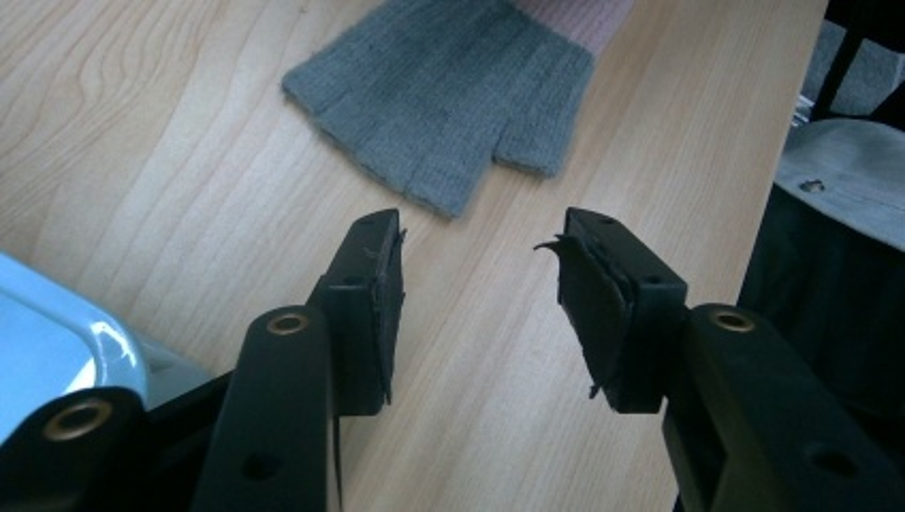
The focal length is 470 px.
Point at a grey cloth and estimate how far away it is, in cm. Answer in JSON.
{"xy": [440, 90], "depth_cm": 20.6}
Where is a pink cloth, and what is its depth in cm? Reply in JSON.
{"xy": [585, 30], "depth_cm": 23.3}
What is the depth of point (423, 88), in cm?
20.5
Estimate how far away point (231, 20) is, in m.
0.200
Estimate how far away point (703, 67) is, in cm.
24.1
